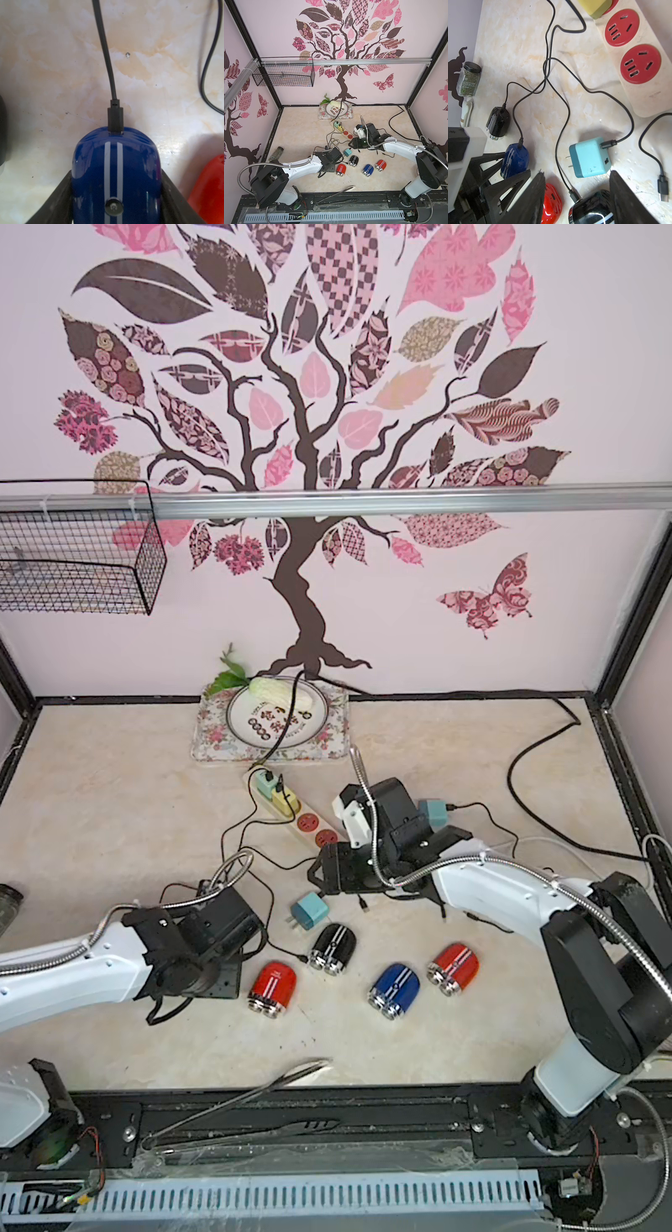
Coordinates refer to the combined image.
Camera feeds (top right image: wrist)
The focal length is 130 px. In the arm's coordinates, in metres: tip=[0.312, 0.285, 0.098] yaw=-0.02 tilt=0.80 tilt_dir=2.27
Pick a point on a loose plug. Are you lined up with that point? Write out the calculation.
Loose plug: at (662, 186)
Going straight down, the gripper lands at: (614, 155)
Gap right in the image ≈ 0.050 m
Gap up in the image ≈ -0.022 m
Image right, in the arm's axes = (cos(yaw), sin(yaw)) = (cos(-0.02), sin(-0.02)) = (1.000, -0.020)
Image up, in the arm's axes = (-sin(yaw), cos(yaw)) = (0.020, 1.000)
Move = gap right * image right + gap up * image up = 0.050 * (1.000, -0.020) + (-0.022) * (0.020, 1.000) = (0.050, -0.023) m
New position = tip + move = (0.312, 0.285) + (0.050, -0.023) = (0.362, 0.262) m
Distance to move = sqrt(0.050^2 + (-0.023)^2) = 0.055 m
Lined up (within 0.02 m)? 0.055 >= 0.02, so no
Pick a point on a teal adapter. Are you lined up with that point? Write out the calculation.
Teal adapter: at (590, 157)
Going straight down, the gripper lands at: (614, 155)
Gap right in the image ≈ -0.023 m
Gap up in the image ≈ 0.000 m
Image right, in the arm's axes = (cos(yaw), sin(yaw)) = (cos(-0.02), sin(-0.02)) = (1.000, -0.020)
Image up, in the arm's axes = (-sin(yaw), cos(yaw)) = (0.020, 1.000)
Move = gap right * image right + gap up * image up = -0.023 * (1.000, -0.020) + 0.000 * (0.020, 1.000) = (-0.023, 0.000) m
New position = tip + move = (0.312, 0.285) + (-0.023, 0.000) = (0.289, 0.285) m
Distance to move = sqrt((-0.023)^2 + 0.000^2) = 0.023 m
Lined up (within 0.02 m)? 0.023 >= 0.02, so no
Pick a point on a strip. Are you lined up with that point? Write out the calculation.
Strip: at (654, 93)
Going straight down, the gripper lands at: (614, 155)
Gap right in the image ≈ 0.050 m
Gap up in the image ≈ 0.067 m
Image right, in the arm's axes = (cos(yaw), sin(yaw)) = (cos(-0.02), sin(-0.02)) = (1.000, -0.020)
Image up, in the arm's axes = (-sin(yaw), cos(yaw)) = (0.020, 1.000)
Move = gap right * image right + gap up * image up = 0.050 * (1.000, -0.020) + 0.067 * (0.020, 1.000) = (0.051, 0.066) m
New position = tip + move = (0.312, 0.285) + (0.051, 0.066) = (0.363, 0.351) m
Distance to move = sqrt(0.051^2 + 0.066^2) = 0.083 m
Lined up (within 0.02 m)? 0.083 >= 0.02, so no
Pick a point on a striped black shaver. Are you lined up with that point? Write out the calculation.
Striped black shaver: at (589, 213)
Going straight down, the gripper lands at: (614, 155)
Gap right in the image ≈ -0.025 m
Gap up in the image ≈ -0.063 m
Image right, in the arm's axes = (cos(yaw), sin(yaw)) = (cos(-0.02), sin(-0.02)) = (1.000, -0.020)
Image up, in the arm's axes = (-sin(yaw), cos(yaw)) = (0.020, 1.000)
Move = gap right * image right + gap up * image up = -0.025 * (1.000, -0.020) + (-0.063) * (0.020, 1.000) = (-0.026, -0.062) m
New position = tip + move = (0.312, 0.285) + (-0.026, -0.062) = (0.286, 0.223) m
Distance to move = sqrt((-0.026)^2 + (-0.062)^2) = 0.067 m
Lined up (within 0.02 m)? 0.067 >= 0.02, so no
